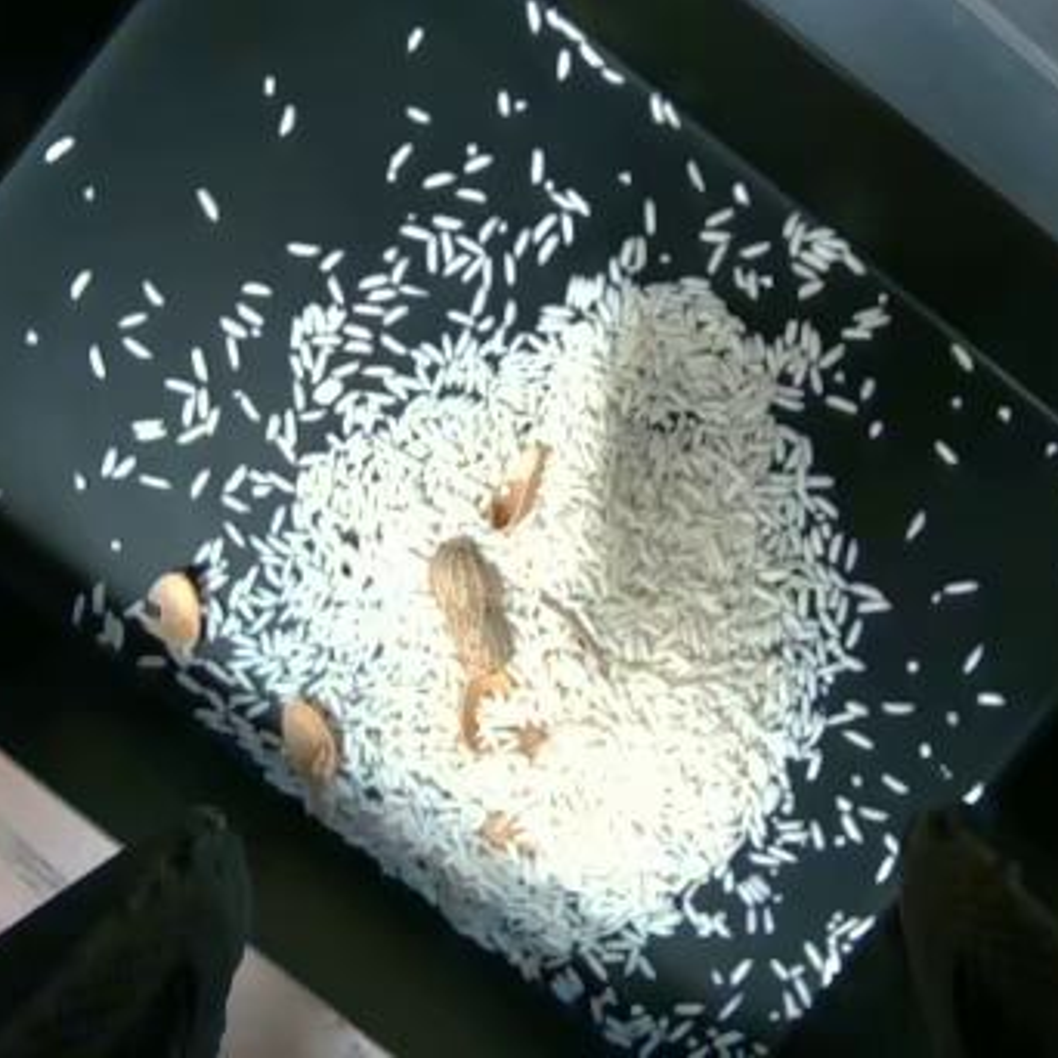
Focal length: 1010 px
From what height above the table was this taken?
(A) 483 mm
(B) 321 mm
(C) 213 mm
C
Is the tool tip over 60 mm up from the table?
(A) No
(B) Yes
B
